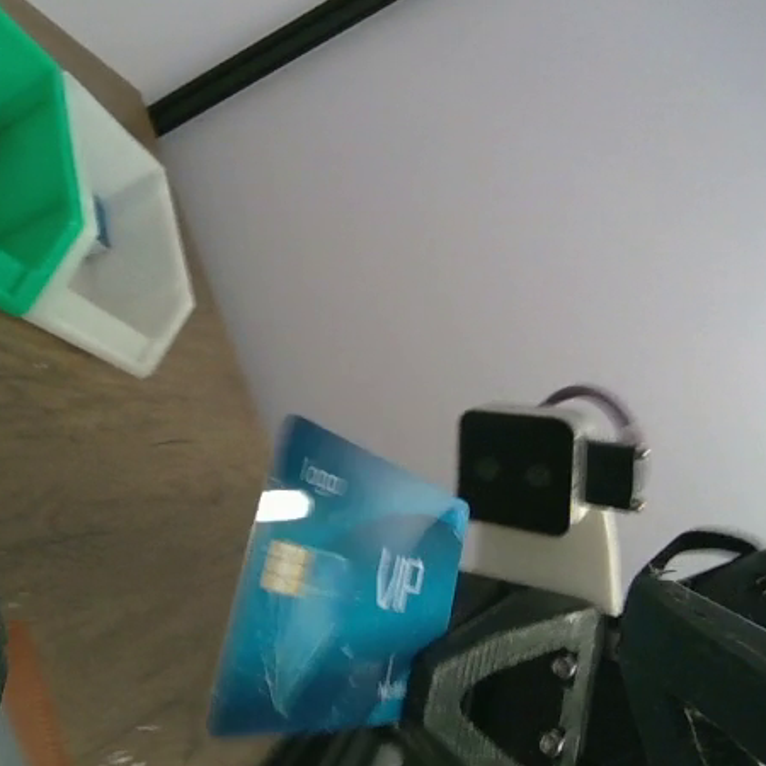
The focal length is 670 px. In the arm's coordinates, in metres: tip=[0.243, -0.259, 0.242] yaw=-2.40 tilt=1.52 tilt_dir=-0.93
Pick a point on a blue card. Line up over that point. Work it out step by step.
Blue card: pixel (344, 596)
Spot straight below the gripper: left of the picture
Error right in the picture ≈ 0.025 m
Error up in the picture ≈ 0.026 m
Picture right, in the arm's axes = (cos(yaw), sin(yaw)) = (cos(-2.40), sin(-2.40)) = (-0.737, -0.675)
Picture up, in the arm's axes = (-sin(yaw), cos(yaw)) = (0.675, -0.737)
Move = error right × picture right + error up × picture up = 0.025 × (-0.737, -0.675) + 0.026 × (0.675, -0.737) = (-0.001, -0.036) m
Target = tip + move = (0.243, -0.259) + (-0.001, -0.036) = (0.242, -0.295) m
Length of the move = √((-0.001)² + (-0.036)²) = 0.036 m
Lined up to begin with (within 0.02 m)? 0.036 ≥ 0.02, so no
